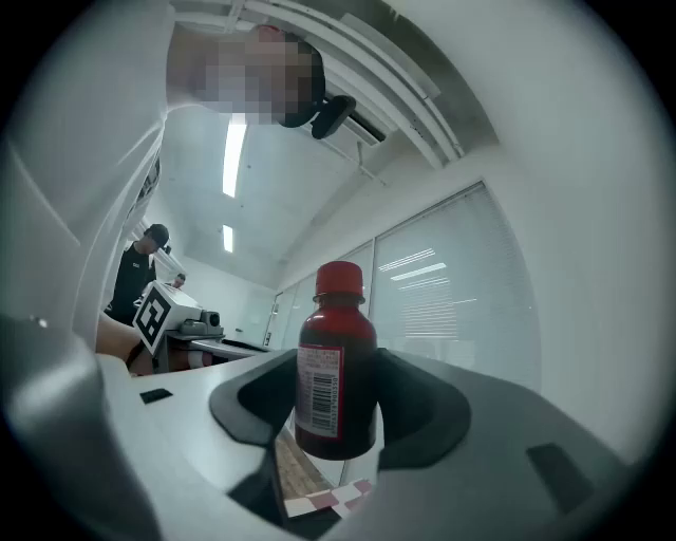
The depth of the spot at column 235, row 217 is 3.24 m.
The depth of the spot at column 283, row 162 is 2.13 m.
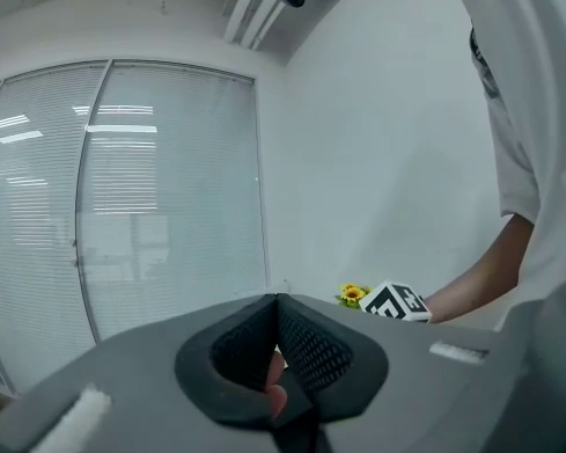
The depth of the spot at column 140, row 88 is 0.75 m.
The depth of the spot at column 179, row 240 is 0.93 m.
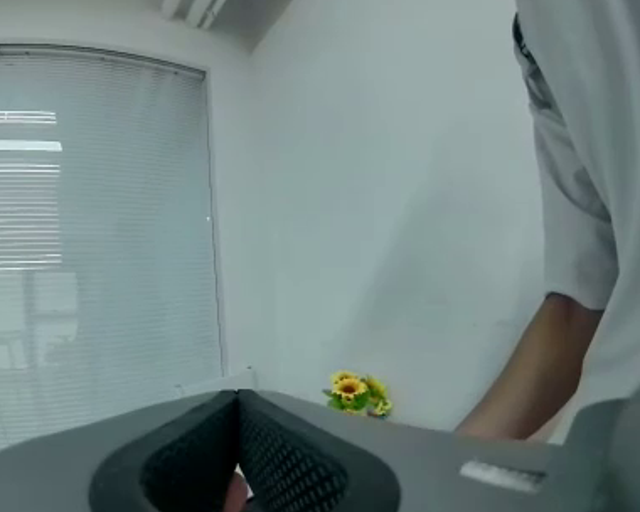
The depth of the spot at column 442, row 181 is 0.70 m.
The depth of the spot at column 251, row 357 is 1.05 m.
